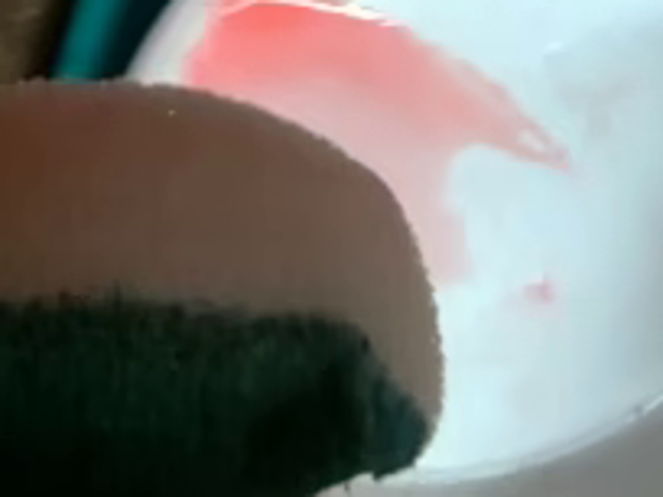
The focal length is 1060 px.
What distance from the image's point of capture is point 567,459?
1.039 feet

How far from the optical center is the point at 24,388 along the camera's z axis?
2.62 inches

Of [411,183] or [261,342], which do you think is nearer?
[261,342]

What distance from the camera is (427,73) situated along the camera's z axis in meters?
0.236

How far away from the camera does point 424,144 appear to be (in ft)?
0.798

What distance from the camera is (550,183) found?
261mm

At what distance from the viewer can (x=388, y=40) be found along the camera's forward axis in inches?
9.04

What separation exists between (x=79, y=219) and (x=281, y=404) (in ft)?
0.060

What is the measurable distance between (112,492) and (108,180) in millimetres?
21

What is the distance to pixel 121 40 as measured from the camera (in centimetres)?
21.9

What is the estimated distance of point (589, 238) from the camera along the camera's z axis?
0.897 ft

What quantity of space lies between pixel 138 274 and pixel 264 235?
10 mm

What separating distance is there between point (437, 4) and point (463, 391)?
105 millimetres

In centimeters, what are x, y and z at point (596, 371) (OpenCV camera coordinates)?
(6.7, 3.1, 30.2)

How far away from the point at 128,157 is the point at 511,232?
19.8cm

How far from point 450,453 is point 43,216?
242 millimetres

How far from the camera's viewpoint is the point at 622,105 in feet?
0.847

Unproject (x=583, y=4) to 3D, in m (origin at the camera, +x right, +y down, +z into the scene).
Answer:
(0.054, -0.054, 0.242)

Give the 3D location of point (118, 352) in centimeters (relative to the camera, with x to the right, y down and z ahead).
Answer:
(-1.4, 0.7, 6.7)
